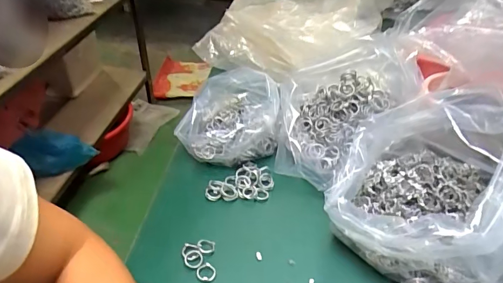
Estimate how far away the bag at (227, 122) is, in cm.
59.2
